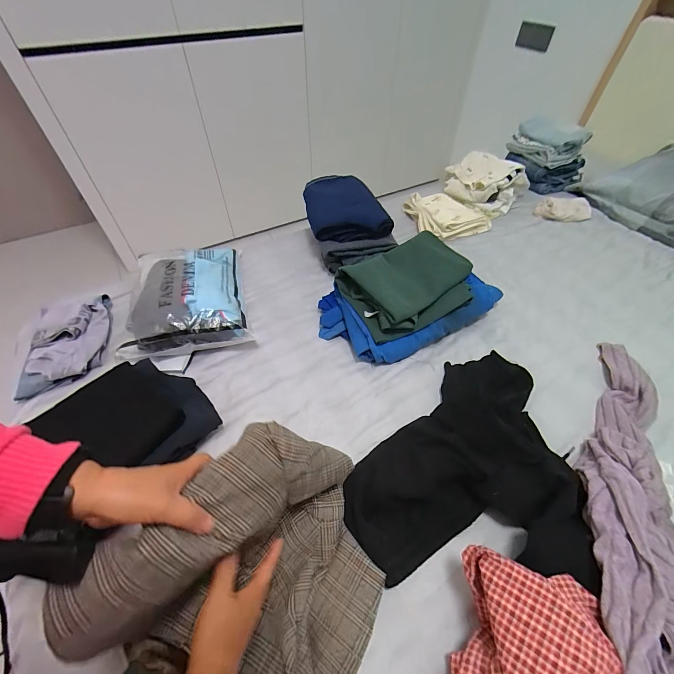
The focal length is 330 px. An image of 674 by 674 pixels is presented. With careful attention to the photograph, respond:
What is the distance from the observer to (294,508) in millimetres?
462

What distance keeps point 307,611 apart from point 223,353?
0.46 m

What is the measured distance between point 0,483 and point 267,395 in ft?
1.28

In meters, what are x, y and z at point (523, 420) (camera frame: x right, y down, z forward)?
(0.308, 0.138, 0.547)

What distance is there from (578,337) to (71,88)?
66.64 inches

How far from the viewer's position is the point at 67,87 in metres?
1.11

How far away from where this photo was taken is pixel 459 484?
1.547ft

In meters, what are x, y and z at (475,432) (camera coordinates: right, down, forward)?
(0.207, 0.142, 0.495)

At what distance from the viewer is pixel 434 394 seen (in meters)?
0.64

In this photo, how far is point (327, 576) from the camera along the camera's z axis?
428 millimetres

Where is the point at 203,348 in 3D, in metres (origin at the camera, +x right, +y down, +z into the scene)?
(-0.267, 0.023, 0.662)

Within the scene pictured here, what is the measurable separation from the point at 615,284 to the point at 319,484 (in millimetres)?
921

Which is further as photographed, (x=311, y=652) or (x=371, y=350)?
(x=371, y=350)

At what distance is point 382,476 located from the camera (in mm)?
502

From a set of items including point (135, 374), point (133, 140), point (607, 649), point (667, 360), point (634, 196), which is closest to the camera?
point (607, 649)

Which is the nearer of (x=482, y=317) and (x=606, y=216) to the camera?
(x=482, y=317)

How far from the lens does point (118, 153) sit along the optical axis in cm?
131.7

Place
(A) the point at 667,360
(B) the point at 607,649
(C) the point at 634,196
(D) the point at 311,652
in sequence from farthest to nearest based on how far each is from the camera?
(C) the point at 634,196
(A) the point at 667,360
(D) the point at 311,652
(B) the point at 607,649

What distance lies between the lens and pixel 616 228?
3.383 feet

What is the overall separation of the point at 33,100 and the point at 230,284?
3.806 ft

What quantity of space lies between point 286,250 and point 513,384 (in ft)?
2.15

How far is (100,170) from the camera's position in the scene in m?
1.36

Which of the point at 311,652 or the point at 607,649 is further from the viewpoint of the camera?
the point at 311,652
